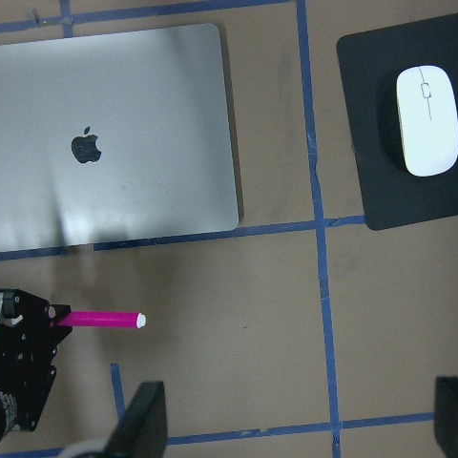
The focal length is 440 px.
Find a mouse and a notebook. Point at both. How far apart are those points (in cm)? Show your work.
Mouse: at (425, 90), depth: about 45.3 cm
Notebook: at (93, 138), depth: about 47.3 cm
Offset in the image plane: about 34.8 cm
Depth offset = 47.3 - 45.3 = 2.0 cm
Total distance = sqrt(offset in the image plane^2 + depth offset^2) = sqrt(34.8^2 + 2.0^2) = 34.9 cm
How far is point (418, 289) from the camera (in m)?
0.502
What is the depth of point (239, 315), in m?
0.504
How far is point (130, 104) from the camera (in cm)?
46.9
